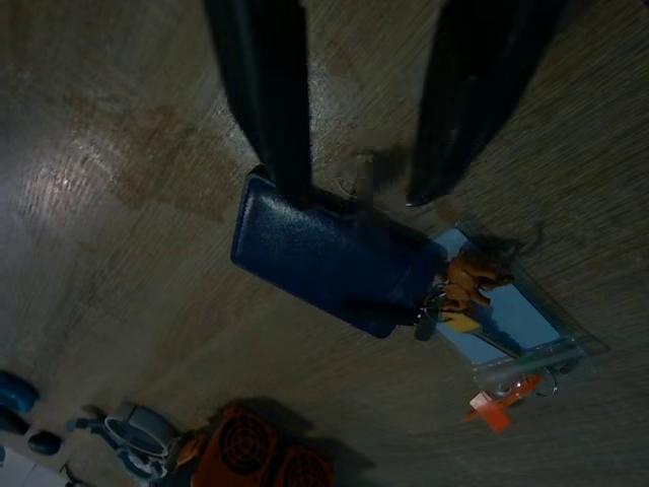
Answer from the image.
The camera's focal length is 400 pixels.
What depth would a depth sensor at the camera report for pixel 550,328? Measure in cm. Answer: 23
What depth would a depth sensor at the camera report for pixel 616,288? Measure in cm. Answer: 20
What depth would a depth sensor at the camera report for pixel 231,70? Measure in cm. Answer: 7
What depth would a depth sensor at the camera report for pixel 605,383? Measure in cm. Answer: 25
What depth would a depth sensor at the camera report for pixel 603,242? Measure in cm. Answer: 19
What depth would a depth sensor at the camera report for pixel 464,78? Measure in cm. Answer: 7
Compute the norm of the vector from pixel 616,288 to pixel 633,79. Measure in cm. Answer: 11
